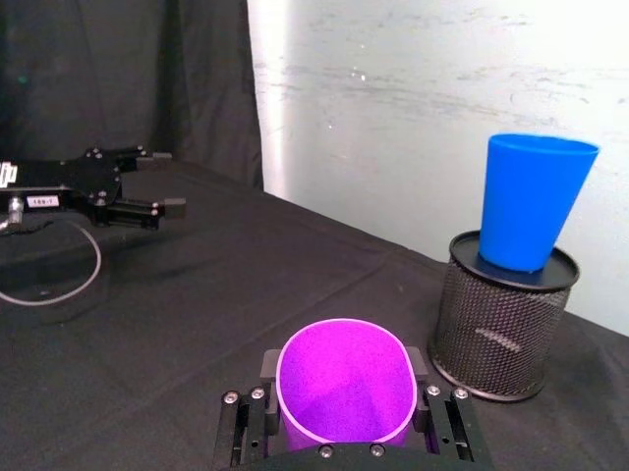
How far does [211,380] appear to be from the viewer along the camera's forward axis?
0.939 feet

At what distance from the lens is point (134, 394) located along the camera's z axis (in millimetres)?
271

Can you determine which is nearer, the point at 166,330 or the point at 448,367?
the point at 448,367

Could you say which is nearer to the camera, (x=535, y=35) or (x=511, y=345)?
(x=511, y=345)

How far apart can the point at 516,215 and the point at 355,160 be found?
665 millimetres

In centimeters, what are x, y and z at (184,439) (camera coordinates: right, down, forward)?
(-8.1, 12.7, 24.0)

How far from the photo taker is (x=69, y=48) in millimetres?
685

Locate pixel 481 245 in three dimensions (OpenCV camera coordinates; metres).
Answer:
(0.120, 0.007, 0.276)

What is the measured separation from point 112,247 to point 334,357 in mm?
399

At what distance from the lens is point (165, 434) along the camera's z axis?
9.57 inches

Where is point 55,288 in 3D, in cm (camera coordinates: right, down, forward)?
(-25.9, 5.3, 38.4)

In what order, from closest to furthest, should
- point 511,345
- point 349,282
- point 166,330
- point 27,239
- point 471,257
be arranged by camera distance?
1. point 511,345
2. point 471,257
3. point 166,330
4. point 349,282
5. point 27,239

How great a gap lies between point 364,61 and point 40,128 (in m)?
0.634

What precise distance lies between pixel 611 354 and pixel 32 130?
90.3 cm

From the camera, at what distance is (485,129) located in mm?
668

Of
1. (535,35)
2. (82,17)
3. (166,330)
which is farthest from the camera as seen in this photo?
(82,17)

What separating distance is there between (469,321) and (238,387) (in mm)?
171

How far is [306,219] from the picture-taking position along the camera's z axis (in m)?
0.572

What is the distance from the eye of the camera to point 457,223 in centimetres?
75.6

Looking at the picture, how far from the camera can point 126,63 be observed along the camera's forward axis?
73.9 centimetres

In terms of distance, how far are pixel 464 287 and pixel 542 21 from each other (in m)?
0.522

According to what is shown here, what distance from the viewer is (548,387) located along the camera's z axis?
29.1 cm

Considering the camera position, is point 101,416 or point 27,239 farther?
point 27,239
